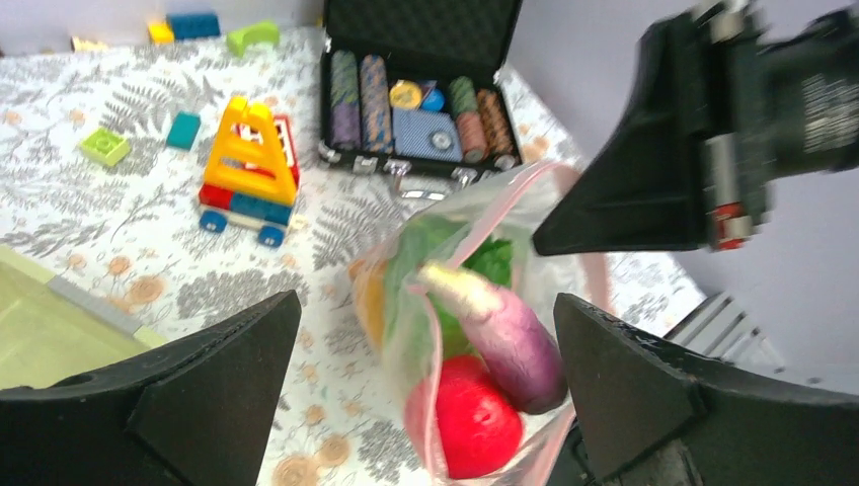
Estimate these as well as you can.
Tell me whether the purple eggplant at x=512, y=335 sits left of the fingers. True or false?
false
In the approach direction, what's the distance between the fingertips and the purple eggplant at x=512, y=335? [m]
0.021 m
